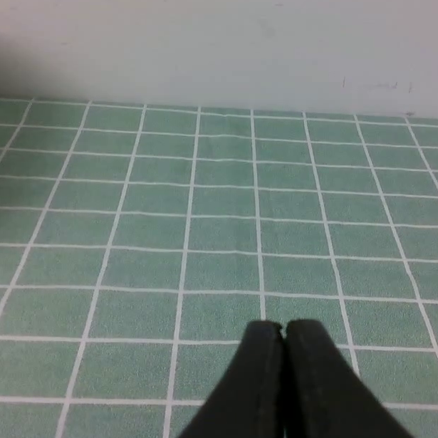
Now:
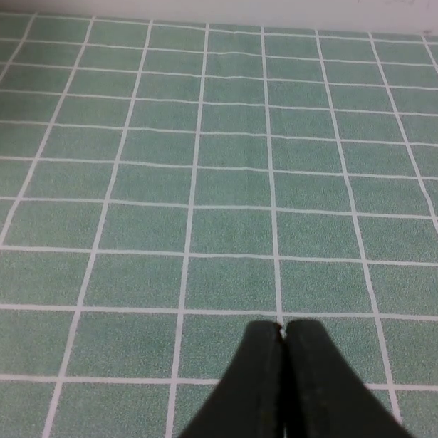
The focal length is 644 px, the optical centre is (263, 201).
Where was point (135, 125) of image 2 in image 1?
[128, 209]
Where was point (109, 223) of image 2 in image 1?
[99, 311]
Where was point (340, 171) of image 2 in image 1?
[327, 254]
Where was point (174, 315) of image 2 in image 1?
[162, 407]
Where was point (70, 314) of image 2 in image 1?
[58, 407]
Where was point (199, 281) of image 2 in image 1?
[188, 370]
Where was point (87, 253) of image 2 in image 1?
[77, 342]
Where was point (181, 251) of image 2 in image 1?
[170, 339]
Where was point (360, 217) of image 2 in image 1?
[347, 301]
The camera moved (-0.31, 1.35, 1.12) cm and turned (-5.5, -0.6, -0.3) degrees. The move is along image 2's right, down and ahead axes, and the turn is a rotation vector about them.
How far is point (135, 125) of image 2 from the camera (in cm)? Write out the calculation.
Same point in image 1: (128, 209)
Lens distortion: small
With the camera's turn undone = (128, 209) rotated by (5.5, 0.6, 0.3) degrees = (135, 146)
Parallax in y = 146 - 125 = 21 px
Pixels from centre = 146 - 201 = -55 px
Depth = (focal length * move down - pixels from centre * move ahead) / parallax = (644 * 1.35 - (-55) * 1.12) / 21 = (869.4 - (-61.6)) / 21 = 931 / 21 = 44.3 cm
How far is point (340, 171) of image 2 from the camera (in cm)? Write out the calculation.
Same point in image 1: (327, 254)
Lens distortion: small
With the camera's turn undone = (327, 254) rotated by (5.5, 0.6, 0.3) degrees = (333, 192)
Parallax in y = 192 - 171 = 21 px
Pixels from centre = 192 - 201 = -9 px
Depth = (focal length * move down - pixels from centre * move ahead) / parallax = (644 * 1.35 - (-9) * 1.12) / 21 = (869.4 - (-10.08)) / 21 = 879.48 / 21 = 41.9 cm
